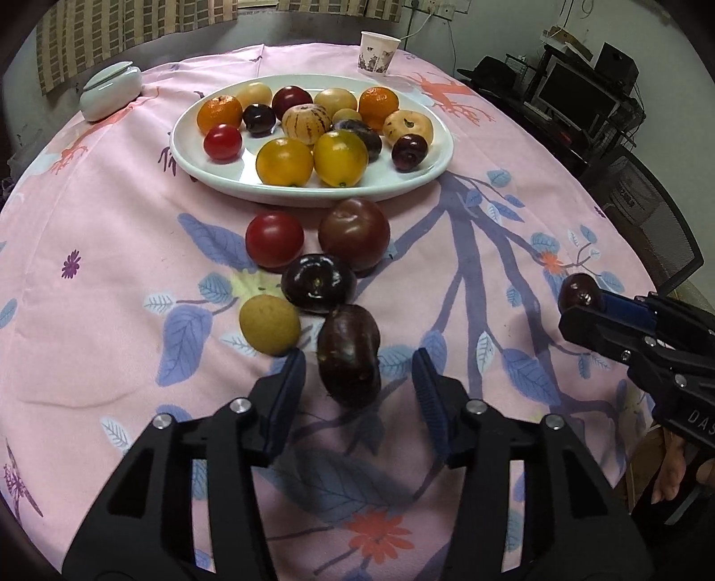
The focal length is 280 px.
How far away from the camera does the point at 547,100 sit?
945 millimetres

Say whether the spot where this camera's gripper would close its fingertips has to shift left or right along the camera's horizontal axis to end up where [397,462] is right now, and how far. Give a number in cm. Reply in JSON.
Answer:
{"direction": "right", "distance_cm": 1.8}

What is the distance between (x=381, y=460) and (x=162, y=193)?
0.756 feet

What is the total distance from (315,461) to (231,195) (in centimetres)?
15.6

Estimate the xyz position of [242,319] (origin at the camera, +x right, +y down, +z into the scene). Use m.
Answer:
(-0.051, 0.016, 0.114)

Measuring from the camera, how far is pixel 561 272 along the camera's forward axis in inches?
7.37

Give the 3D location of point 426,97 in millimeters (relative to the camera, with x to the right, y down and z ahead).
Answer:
(105, -283, 340)

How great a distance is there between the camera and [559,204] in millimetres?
246

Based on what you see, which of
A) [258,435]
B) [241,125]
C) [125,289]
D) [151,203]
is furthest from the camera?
[241,125]

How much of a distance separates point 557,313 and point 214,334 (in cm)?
22.6

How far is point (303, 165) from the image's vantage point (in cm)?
15.7

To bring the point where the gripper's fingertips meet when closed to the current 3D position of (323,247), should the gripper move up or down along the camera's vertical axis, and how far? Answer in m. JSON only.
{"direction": "up", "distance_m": 0.053}

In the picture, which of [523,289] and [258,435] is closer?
[258,435]

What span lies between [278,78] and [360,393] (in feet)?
1.134

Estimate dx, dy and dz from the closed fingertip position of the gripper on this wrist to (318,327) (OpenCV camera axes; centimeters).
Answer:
(-1.9, -1.3, 0.5)

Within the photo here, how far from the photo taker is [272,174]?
0.499 ft

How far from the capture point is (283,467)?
0.318 ft

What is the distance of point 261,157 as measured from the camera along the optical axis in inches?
6.02

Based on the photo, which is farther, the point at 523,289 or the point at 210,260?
the point at 523,289

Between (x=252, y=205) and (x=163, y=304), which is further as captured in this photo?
(x=252, y=205)

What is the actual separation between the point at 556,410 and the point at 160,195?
318 millimetres

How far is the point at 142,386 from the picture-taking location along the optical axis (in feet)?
0.329

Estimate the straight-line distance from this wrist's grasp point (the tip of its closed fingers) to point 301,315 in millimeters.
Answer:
34

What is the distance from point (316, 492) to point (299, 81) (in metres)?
0.386

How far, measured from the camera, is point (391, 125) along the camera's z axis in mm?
210

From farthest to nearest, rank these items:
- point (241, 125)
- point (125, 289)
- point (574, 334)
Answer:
point (241, 125), point (125, 289), point (574, 334)

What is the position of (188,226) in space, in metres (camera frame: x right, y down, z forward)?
(-0.111, -0.038, 0.154)
